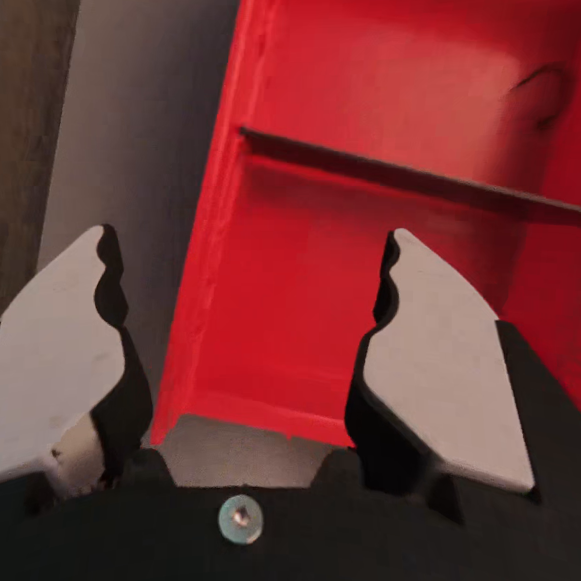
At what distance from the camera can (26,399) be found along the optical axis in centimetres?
6.7

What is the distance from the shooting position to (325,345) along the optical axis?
26.7 centimetres

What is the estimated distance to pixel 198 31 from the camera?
0.218 m

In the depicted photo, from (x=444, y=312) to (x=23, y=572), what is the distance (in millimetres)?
86

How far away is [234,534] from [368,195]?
0.734ft

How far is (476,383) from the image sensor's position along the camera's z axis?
3.07 inches

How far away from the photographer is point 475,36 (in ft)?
0.773

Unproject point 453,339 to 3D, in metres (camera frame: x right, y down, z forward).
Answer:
(0.033, 0.009, 0.086)

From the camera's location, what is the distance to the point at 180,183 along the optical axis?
23.6 centimetres

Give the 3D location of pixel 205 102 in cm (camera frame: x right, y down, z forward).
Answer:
(-5.4, -12.0, 22.7)

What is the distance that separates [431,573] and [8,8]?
4.112ft

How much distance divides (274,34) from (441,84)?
10.9cm

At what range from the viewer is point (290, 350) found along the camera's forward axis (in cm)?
26.5

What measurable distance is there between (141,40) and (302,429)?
25.1 cm

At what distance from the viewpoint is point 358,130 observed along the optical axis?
240mm

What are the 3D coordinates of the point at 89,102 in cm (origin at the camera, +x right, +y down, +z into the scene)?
(-12.7, -11.9, 21.9)

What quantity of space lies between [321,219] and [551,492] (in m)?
0.201

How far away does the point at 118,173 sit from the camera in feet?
0.754
